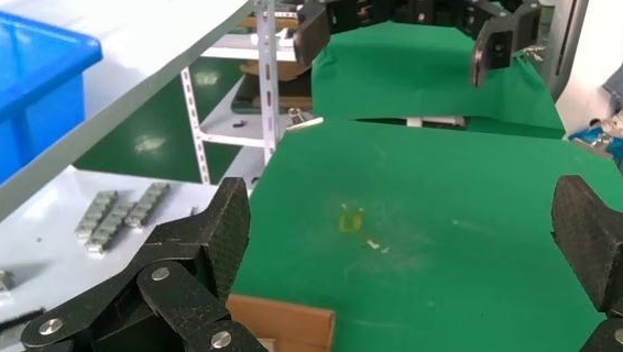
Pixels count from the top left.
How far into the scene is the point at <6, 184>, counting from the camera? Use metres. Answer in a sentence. Seen from the camera, the point at <6, 184> lies at a depth of 0.327 metres.
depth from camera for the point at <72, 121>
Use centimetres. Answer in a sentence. Looking through the camera, the point at <72, 121> is about 38.0 centimetres away.
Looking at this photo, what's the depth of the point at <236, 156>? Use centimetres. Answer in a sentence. Seen from the camera, the point at <236, 156> lies at a depth of 221.5 centimetres.
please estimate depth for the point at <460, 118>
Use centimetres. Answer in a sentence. The point at <460, 118> sits 138.9 centimetres from the camera.
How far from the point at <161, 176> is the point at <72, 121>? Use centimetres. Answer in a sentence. Going straight from the point at <72, 121> to the point at <161, 176> covers 183.6 centimetres.
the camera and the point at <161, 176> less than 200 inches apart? Yes
